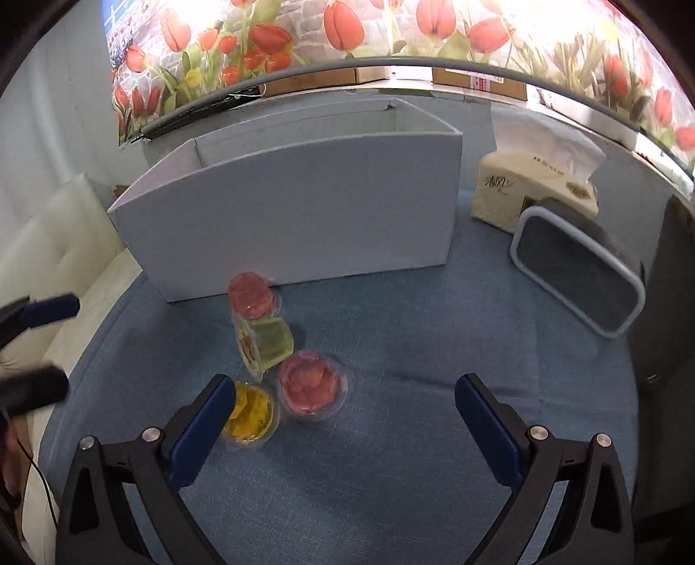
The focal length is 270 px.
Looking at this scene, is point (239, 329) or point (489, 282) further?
point (489, 282)

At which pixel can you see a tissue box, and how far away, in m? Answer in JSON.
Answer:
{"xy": [534, 191], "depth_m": 0.194}

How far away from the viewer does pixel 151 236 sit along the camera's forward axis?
0.177 m

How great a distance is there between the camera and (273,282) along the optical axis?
0.756 ft

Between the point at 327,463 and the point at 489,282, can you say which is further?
the point at 489,282

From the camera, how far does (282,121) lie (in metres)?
0.286

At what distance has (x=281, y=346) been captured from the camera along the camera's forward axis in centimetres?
17.0

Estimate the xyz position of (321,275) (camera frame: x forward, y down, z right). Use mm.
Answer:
(228, -22, -19)

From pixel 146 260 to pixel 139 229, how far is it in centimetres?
3.7

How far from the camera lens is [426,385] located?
16.0 cm

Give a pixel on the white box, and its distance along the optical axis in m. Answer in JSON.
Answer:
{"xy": [296, 217], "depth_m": 0.184}

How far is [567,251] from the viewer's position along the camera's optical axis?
0.516ft

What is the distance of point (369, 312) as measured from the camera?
20.5 cm

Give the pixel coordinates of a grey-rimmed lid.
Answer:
(578, 278)

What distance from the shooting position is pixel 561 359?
15.1 cm

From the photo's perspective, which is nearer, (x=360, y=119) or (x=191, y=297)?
(x=191, y=297)

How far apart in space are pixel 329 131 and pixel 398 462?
14.20 inches

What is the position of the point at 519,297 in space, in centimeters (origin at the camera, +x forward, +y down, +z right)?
(19.4, -0.3, 15.1)

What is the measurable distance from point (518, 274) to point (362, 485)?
216 mm

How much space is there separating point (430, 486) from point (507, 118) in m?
0.311
